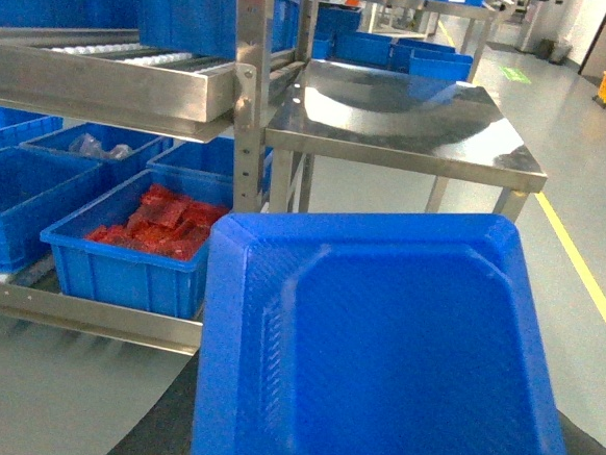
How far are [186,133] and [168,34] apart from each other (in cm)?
56.1

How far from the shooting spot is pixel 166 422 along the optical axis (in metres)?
0.07

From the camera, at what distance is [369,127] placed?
0.91 metres

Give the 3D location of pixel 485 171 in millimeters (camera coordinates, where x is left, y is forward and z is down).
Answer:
(-354, 811, -109)

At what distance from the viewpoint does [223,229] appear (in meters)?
0.08

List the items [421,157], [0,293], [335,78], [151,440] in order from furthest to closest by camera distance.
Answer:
[335,78] > [0,293] > [421,157] > [151,440]

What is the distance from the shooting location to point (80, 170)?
133.2 cm

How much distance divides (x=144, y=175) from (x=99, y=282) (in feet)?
1.45

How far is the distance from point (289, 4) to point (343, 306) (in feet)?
4.54

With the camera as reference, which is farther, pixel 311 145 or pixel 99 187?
pixel 99 187

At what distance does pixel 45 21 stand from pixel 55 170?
1.638ft

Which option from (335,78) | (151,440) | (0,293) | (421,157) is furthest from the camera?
(335,78)

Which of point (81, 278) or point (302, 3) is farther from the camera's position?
point (302, 3)

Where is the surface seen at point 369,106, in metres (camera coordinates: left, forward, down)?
(-0.161, 1.026, -0.294)

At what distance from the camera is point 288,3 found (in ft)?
4.12

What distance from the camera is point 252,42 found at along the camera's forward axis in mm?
703

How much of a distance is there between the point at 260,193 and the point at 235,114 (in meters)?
0.19

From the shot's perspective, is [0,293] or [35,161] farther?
[35,161]

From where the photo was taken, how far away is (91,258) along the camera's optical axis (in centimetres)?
91.1

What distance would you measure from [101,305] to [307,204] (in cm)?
84.6

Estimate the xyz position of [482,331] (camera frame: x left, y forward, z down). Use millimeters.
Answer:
(-27, 63, 16)

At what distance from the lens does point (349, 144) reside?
32.41 inches

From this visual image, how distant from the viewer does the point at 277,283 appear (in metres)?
0.07
